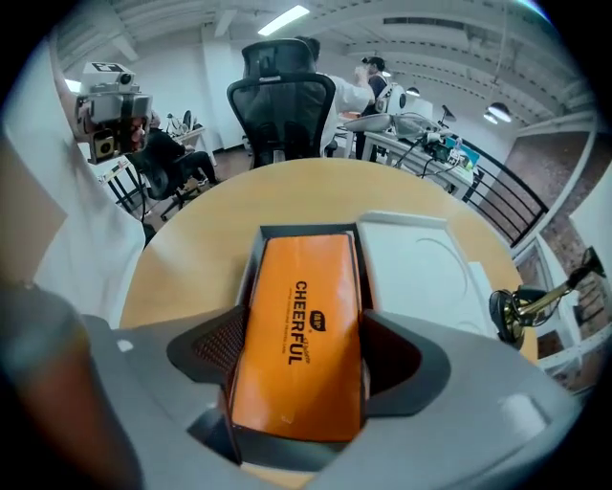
Along the camera's viewing axis, the orange tissue pack at pixel (300, 329) is 7 centimeters out.
From the camera's viewpoint, the closer of the spot at pixel (218, 215) and the grey container at pixel (286, 232) is the grey container at pixel (286, 232).
The spot at pixel (243, 221) lies at roughly 28 centimeters from the camera.
The spot at pixel (406, 275) has a depth from the camera of 12 centimeters.
The spot at pixel (401, 259) appears at a camera distance of 14 centimeters.
The spot at pixel (188, 302) and the spot at pixel (253, 323) differ in depth, and the closer of them is the spot at pixel (253, 323).
